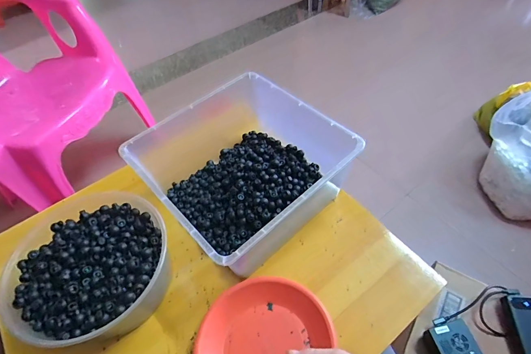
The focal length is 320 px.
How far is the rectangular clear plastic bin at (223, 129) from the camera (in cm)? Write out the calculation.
Edge pixels: (203, 252), (343, 125)
Actual span ≈ 35.3 cm
Apparent span = √((343 − 203)² + (252 − 125)²) = 189 px
Depth = focal length × actual span / apparent span = 320 × 35.3 / 189 = 59.8 cm
